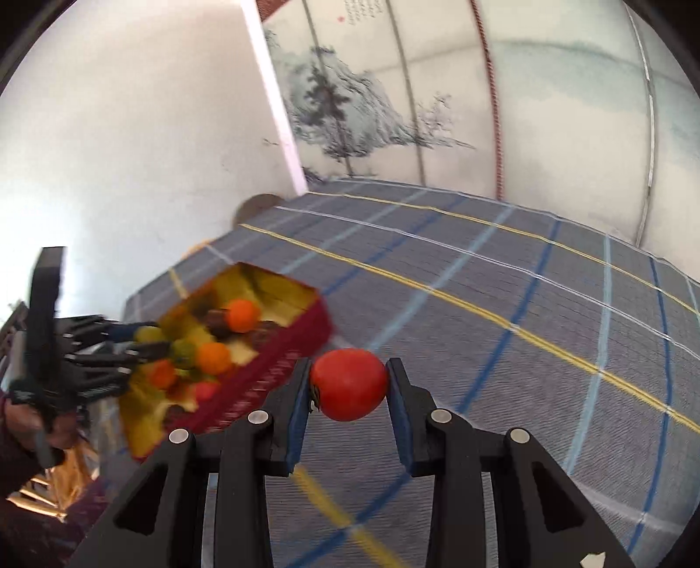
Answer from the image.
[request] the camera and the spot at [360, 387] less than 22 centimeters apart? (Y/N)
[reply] Y.
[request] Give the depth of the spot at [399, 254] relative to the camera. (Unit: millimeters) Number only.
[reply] 372
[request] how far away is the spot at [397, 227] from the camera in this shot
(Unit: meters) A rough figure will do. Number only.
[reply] 0.44
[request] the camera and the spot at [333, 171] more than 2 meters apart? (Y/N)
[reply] N.
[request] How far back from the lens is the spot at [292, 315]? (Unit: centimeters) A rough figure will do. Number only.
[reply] 31
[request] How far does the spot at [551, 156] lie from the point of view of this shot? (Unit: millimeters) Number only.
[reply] 520
